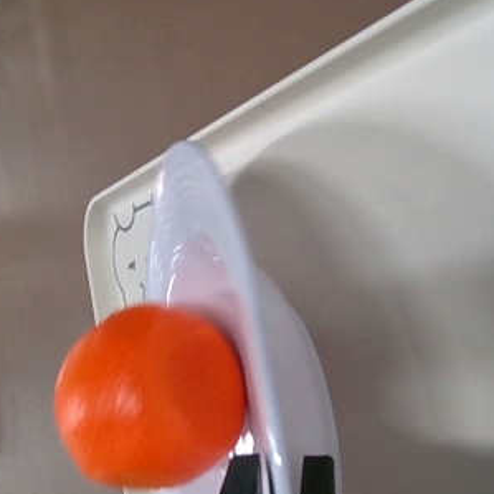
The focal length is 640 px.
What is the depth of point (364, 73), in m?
0.21
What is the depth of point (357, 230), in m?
0.22
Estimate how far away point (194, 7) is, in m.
0.29
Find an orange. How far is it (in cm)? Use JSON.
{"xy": [151, 385], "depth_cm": 17.1}
